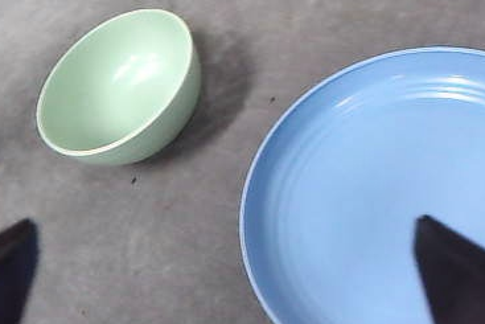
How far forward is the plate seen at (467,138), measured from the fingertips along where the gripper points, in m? 0.217
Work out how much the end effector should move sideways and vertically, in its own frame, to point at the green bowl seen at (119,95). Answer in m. 0.092 to the left; 0.116 down
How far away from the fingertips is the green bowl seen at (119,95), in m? 0.403
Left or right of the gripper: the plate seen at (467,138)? right
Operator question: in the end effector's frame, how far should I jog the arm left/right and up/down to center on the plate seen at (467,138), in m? 0.143 to the right; 0.081 down
